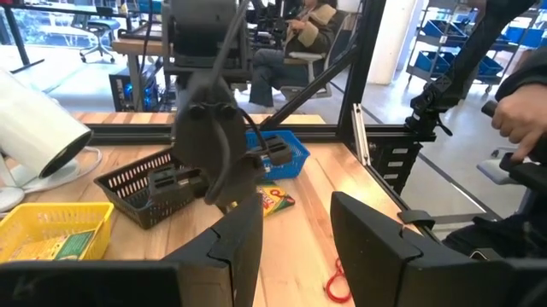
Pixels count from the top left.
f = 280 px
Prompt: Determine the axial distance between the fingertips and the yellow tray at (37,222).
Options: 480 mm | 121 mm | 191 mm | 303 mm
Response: 191 mm

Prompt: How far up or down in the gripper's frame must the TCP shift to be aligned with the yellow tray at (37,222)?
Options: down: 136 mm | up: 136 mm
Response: down: 136 mm

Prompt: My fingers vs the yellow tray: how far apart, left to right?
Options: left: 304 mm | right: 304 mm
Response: left: 304 mm

